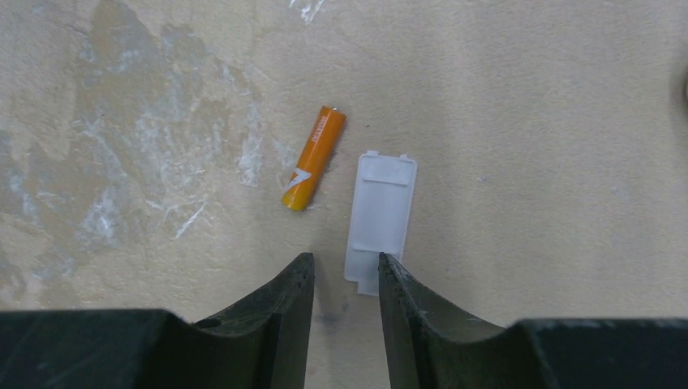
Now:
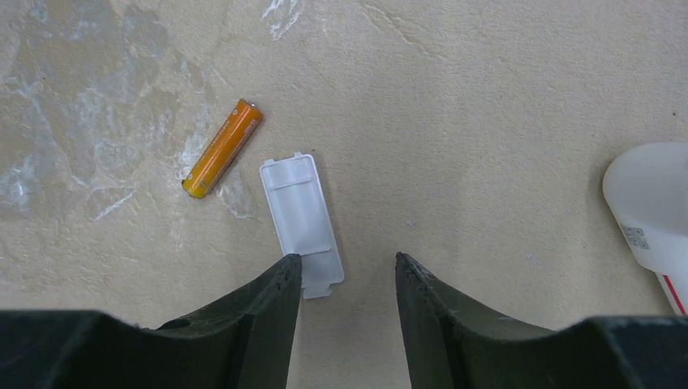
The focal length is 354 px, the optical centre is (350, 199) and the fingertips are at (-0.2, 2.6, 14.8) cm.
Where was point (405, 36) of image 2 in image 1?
out of view
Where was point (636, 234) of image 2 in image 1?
out of view
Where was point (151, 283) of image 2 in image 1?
[238, 288]
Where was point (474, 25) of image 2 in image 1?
out of view
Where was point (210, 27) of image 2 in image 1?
[243, 27]
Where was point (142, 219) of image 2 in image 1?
[217, 229]
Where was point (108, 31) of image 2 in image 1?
[150, 55]
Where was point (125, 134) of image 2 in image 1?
[185, 151]
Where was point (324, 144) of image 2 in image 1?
[378, 117]
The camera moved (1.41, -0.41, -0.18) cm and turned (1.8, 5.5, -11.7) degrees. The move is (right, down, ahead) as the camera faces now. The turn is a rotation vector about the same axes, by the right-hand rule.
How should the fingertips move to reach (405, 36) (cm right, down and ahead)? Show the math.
Same point in image 1: out of view, so can't triangulate
Depth ≈ 14.1 cm
Right of the camera = (x - centre x) * depth / focal length = (405 - 350) * 14.1 / 354 = 2.2 cm
Down from the camera = (y - centre y) * depth / focal length = (36 - 199) * 14.1 / 354 = -6.5 cm
From the fingertips = (right, down, depth) - fingertips = (2.2, -6.5, 14.1) - (-0.2, 2.6, 14.8) = (2.4, -9.1, -0.7) cm
Is that point where the fingertips would close? no
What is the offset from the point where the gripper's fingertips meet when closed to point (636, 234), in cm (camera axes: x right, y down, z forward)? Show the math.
Same point in image 1: out of view, so can't triangulate
Depth ≈ 13.9 cm
Right of the camera ≈ 11.4 cm
Down from the camera ≈ 1.4 cm
From the fingertips = (right, down, depth) - fingertips = (11.4, 1.4, 13.9) - (-0.2, 2.6, 14.8) = (11.6, -1.2, -0.9) cm
Is that point where the fingertips would close? no
